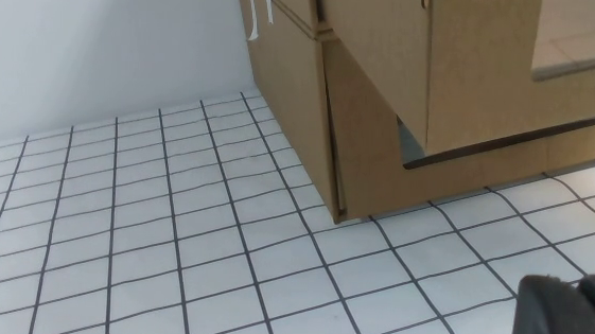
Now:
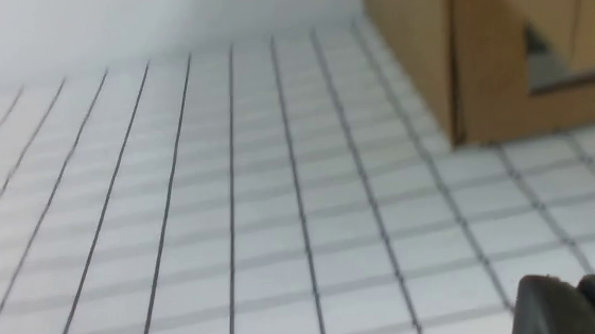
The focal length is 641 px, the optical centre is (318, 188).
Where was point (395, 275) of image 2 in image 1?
out of view
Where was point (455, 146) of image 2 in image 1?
[337, 219]
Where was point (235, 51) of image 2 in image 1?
[122, 121]
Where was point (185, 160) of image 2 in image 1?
[61, 241]
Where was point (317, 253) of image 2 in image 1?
out of view
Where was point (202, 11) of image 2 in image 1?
[85, 81]
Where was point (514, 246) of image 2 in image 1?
[390, 323]
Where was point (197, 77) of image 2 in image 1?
[80, 150]
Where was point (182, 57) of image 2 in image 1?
[65, 128]
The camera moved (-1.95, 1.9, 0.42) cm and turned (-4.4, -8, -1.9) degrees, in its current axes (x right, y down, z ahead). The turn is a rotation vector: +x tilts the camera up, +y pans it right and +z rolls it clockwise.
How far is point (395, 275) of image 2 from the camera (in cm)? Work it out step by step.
Match in image 1: out of view, so can't triangulate
Depth by eye ≈ 36.0 cm
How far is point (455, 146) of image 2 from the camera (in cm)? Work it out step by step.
Match in image 1: (337, 219)
Lens distortion: small
With the camera's turn undone = (337, 219) rotated by (4.4, 8, 1.9) degrees = (427, 172)
Shift in x = 427 - 455 = -28 px
Pixels from centre = 427 - 318 = 109 px
Depth = (focal length * move right - pixels from centre * move ahead) / shift = (641 * (-1.95) - 109 * 0.42) / (-28) = (-1249.95 - 45.78) / (-28) = -1295.73 / (-28) = 46.3 cm
